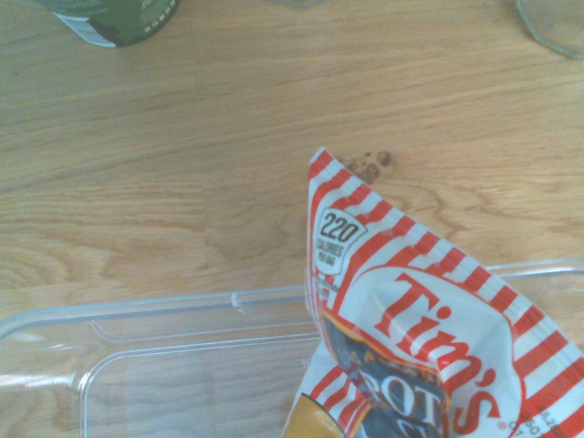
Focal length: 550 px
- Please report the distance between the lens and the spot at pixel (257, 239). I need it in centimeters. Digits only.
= 26.4
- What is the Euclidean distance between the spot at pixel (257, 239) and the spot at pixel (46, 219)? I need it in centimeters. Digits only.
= 10.5
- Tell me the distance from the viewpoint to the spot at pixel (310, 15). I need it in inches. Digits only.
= 11.1
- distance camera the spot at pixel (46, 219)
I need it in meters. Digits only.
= 0.275
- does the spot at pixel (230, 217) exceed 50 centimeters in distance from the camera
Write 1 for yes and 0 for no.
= 0
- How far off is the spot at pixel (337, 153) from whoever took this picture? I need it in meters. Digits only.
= 0.268
